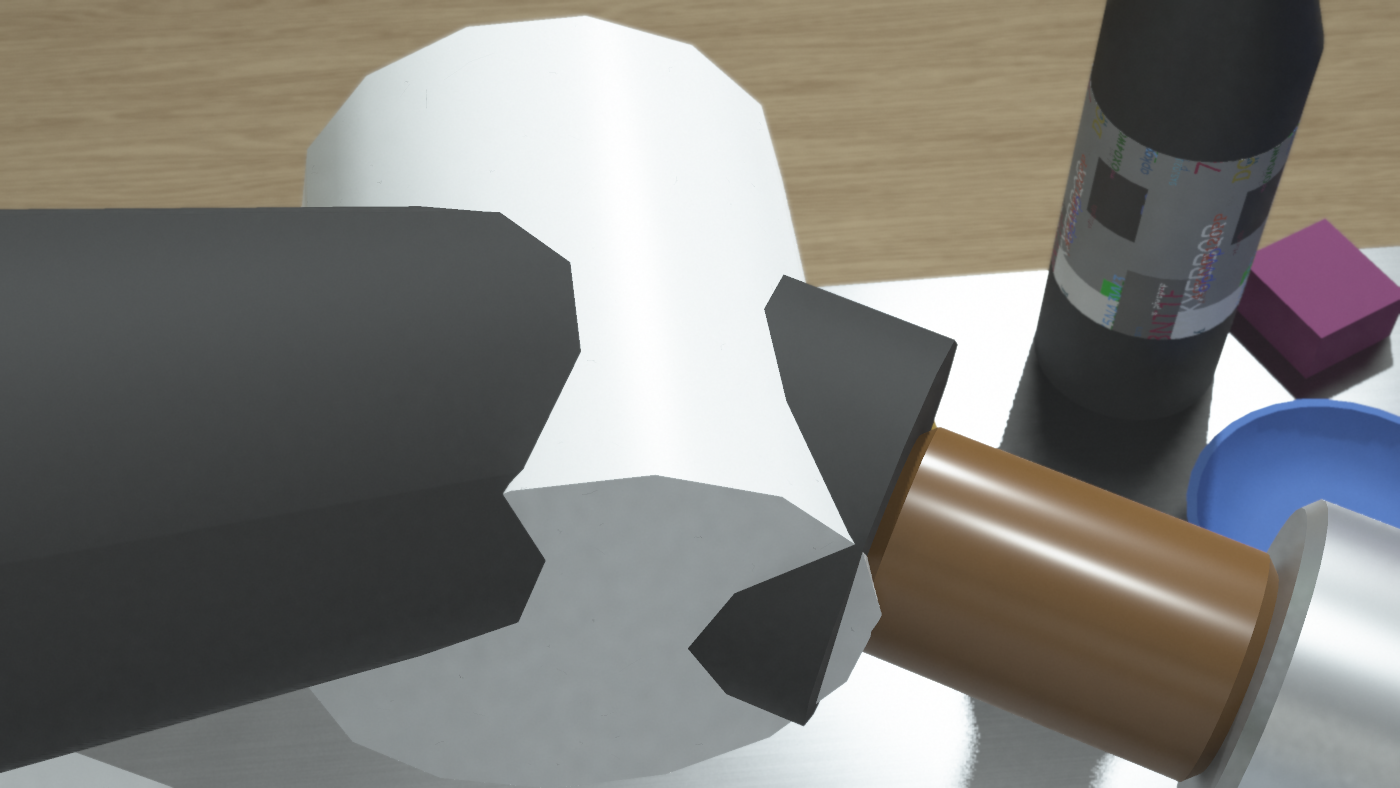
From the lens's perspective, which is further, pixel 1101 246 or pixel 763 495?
pixel 1101 246

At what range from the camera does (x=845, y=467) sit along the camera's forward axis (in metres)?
0.36

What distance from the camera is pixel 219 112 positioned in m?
1.75

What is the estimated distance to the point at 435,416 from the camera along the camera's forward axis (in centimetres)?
31.5

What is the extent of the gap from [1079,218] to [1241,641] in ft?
0.80

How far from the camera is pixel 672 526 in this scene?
0.34 meters

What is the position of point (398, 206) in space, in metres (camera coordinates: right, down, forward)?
(-0.057, -0.036, 0.372)

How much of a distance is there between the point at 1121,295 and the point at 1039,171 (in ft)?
3.76

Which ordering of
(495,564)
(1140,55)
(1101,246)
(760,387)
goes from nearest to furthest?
(495,564) < (760,387) < (1140,55) < (1101,246)

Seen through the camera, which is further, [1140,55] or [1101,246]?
[1101,246]

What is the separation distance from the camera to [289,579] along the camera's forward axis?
0.961ft

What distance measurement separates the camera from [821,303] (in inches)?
15.12

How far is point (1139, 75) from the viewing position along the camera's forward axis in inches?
20.80

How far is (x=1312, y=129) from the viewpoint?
1.74m

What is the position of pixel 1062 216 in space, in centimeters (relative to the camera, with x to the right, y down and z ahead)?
(11.1, -5.4, 59.9)

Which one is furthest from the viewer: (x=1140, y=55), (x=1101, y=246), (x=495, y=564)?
(x=1101, y=246)

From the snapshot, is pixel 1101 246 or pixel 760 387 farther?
pixel 1101 246

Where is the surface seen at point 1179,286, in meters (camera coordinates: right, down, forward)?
(0.141, -0.032, 0.579)

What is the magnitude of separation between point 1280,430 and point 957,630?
27.3 centimetres

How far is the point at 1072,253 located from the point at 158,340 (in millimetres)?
372

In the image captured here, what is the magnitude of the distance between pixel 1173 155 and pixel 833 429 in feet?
0.72

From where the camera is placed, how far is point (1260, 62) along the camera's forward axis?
516mm

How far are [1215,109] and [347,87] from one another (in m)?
1.34
